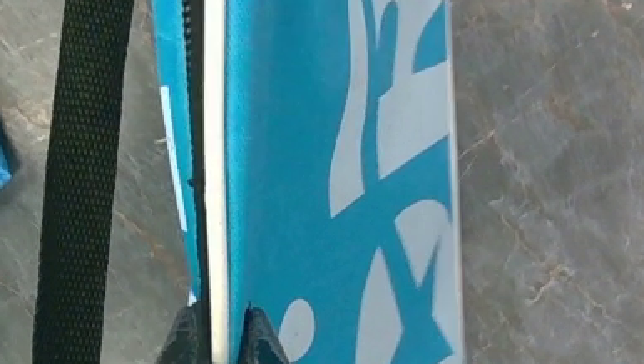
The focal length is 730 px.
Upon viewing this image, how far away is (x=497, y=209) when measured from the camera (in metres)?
0.30

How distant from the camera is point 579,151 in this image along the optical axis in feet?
0.98

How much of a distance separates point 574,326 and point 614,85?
4.03 inches

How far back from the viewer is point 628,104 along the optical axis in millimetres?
297

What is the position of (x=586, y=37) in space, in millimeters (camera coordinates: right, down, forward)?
(97, -53, 287)

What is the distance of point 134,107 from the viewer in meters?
0.27

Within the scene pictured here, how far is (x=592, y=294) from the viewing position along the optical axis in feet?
1.04

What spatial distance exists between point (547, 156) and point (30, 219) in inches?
8.03

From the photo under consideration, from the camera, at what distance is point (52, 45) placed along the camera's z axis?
0.26 m

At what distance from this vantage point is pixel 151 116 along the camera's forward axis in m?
0.27

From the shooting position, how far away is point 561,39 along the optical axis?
286mm

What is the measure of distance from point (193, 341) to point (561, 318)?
0.24 meters

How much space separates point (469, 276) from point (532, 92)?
7.7cm

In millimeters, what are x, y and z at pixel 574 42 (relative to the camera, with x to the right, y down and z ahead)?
(93, -51, 287)

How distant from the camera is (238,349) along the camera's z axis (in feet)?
0.37

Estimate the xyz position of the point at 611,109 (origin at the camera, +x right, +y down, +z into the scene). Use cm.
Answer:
(11.0, -2.7, 29.7)
